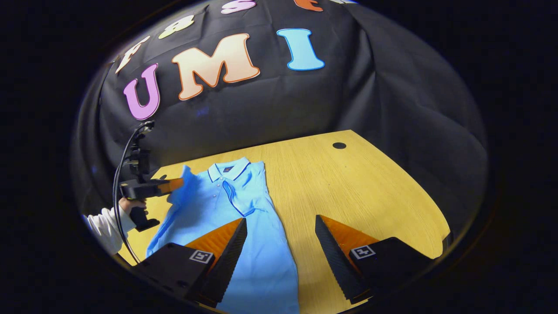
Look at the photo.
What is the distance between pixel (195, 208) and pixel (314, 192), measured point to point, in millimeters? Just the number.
324
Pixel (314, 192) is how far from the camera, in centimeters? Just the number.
32.2
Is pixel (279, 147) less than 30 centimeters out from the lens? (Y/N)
N.
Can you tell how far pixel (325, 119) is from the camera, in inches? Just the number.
23.1
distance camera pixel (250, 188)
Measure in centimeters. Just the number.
36.6
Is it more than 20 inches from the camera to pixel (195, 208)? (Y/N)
N.
